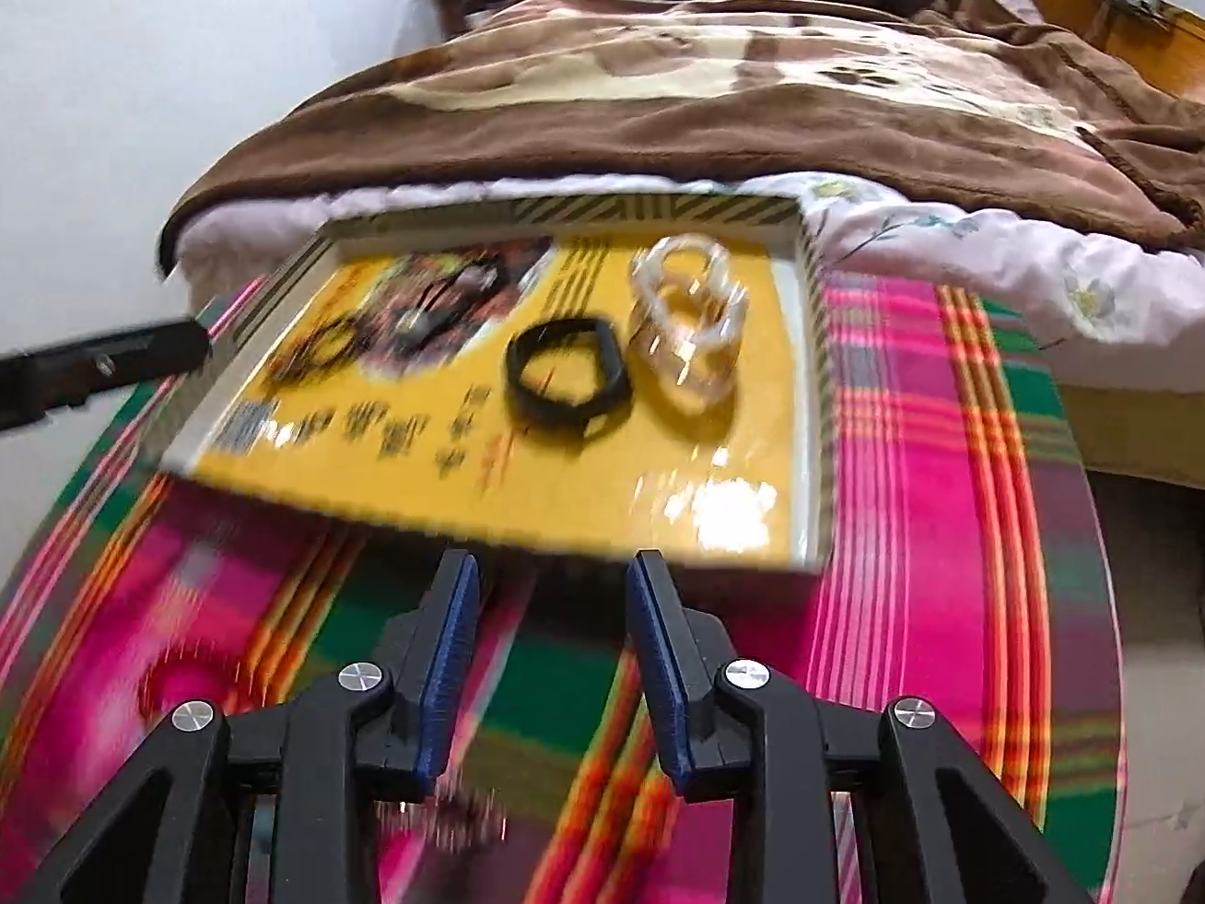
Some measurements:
If the plaid cloth at (964, 591) is your reference, is the black wristband at (554, 412) up or down in this image?
Up.
Assuming the camera doesn't move, which way should the plaid cloth at (964, 591) be pushed sideways so it sits in the horizontal centre of the image?
Left.
Depth relative to the camera, the black wristband at (554, 412) vs the plaid cloth at (964, 591): closer or farther?
Farther.
The black wristband at (554, 412) stays put; if you carried the plaid cloth at (964, 591) there, would you move it right or left across the image?
Left.
